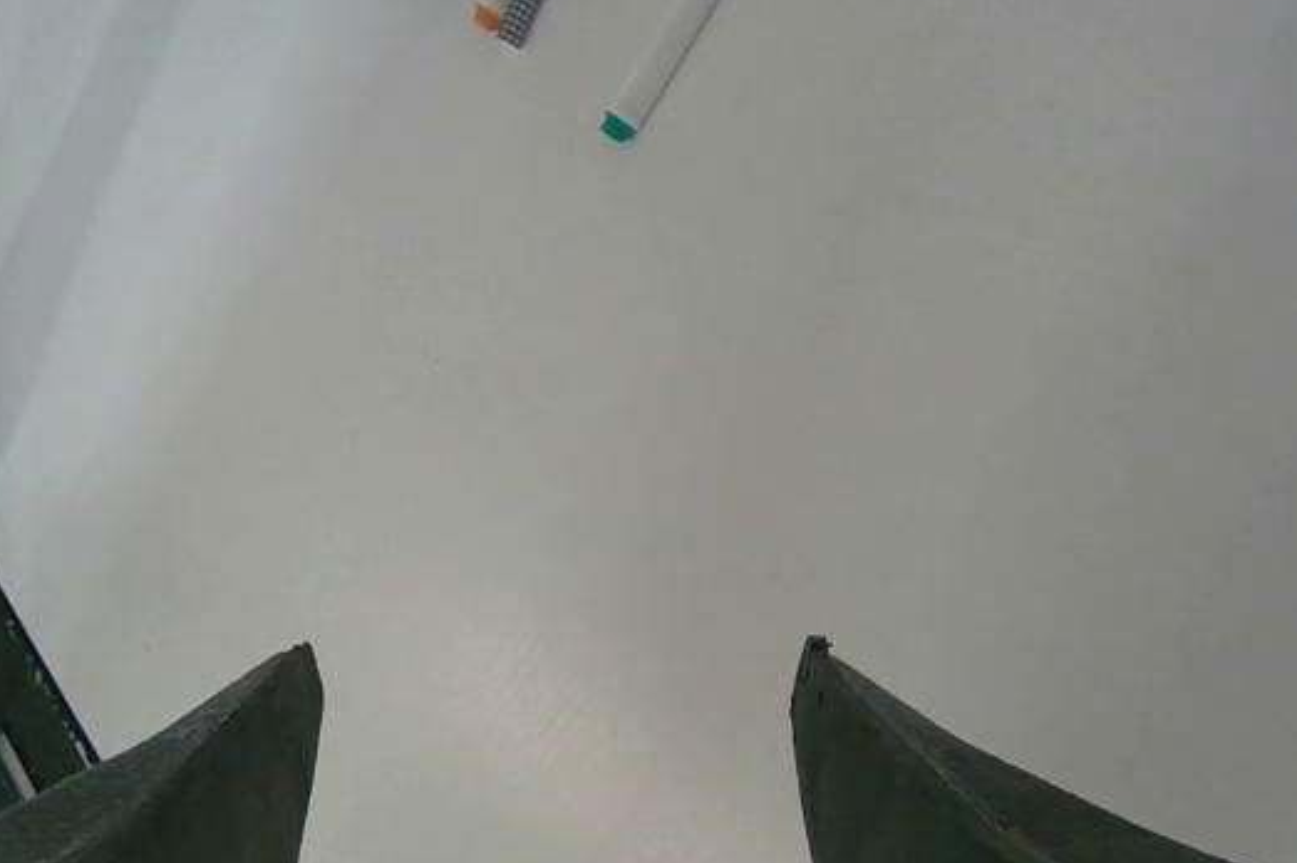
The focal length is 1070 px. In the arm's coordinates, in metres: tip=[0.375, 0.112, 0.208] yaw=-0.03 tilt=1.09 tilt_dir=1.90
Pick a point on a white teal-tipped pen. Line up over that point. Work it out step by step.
White teal-tipped pen: at (641, 92)
Where the gripper would land: (933, 663)
Offset right in the picture ~ -0.093 m
Offset up in the picture ~ 0.199 m
Picture right, in the arm's axes = (cos(yaw), sin(yaw)) = (cos(-0.03), sin(-0.03)) = (1.000, -0.030)
Picture up, in the arm's axes = (-sin(yaw), cos(yaw)) = (0.030, 1.000)
Move = offset right * picture right + offset up * picture up = -0.093 * (1.000, -0.030) + 0.199 * (0.030, 1.000) = (-0.087, 0.202) m
Goal = tip + move = (0.375, 0.112) + (-0.087, 0.202) = (0.288, 0.314) m
Length of the move = sqrt((-0.087)**2 + 0.202**2) = 0.220 m
Already lined up (within 0.02 m)? 0.220 >= 0.02, so no
